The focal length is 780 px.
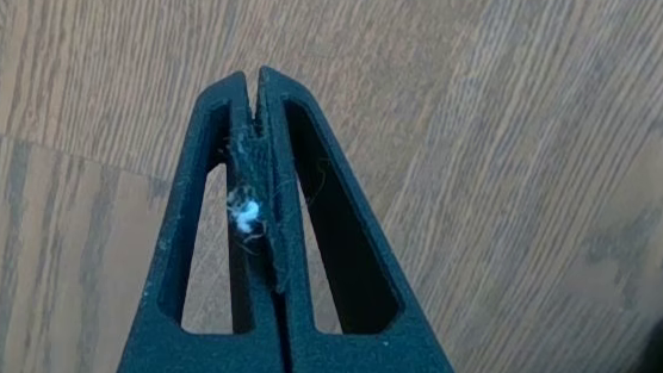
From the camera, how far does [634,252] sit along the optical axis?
1.772ft

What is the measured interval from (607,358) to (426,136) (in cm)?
21.8

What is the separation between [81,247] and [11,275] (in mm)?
55

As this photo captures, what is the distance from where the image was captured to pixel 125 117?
17.69 inches

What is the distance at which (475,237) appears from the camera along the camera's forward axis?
0.520 m

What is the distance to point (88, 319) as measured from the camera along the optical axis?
1.684 feet

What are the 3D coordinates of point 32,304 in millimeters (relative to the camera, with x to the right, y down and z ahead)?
(-204, 82, 502)

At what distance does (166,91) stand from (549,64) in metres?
0.222

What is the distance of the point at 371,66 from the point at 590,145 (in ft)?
0.476

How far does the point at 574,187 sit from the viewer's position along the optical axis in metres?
0.513

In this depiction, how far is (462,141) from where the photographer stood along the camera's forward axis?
487mm

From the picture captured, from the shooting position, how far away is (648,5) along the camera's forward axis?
0.462m

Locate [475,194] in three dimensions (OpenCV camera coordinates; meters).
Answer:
(0.085, 0.005, 0.505)

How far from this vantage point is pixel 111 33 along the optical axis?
16.71 inches

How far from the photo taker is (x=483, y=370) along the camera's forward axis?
572 millimetres

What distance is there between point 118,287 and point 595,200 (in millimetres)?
309

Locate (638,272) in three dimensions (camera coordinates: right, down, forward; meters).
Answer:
(0.193, 0.054, 0.548)
